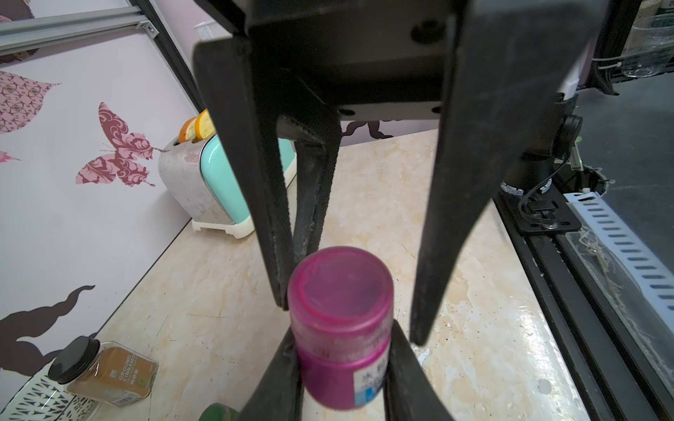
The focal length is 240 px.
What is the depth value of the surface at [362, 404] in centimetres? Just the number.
7.3
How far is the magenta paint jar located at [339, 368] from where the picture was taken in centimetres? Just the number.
6.6
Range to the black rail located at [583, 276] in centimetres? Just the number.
28.1
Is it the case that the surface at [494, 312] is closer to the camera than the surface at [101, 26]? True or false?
true
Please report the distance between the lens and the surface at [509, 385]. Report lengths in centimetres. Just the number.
23.0
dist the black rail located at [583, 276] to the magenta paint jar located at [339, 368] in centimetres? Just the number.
36.4
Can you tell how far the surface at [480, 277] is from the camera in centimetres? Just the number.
31.3
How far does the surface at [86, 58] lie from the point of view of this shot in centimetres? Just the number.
49.6
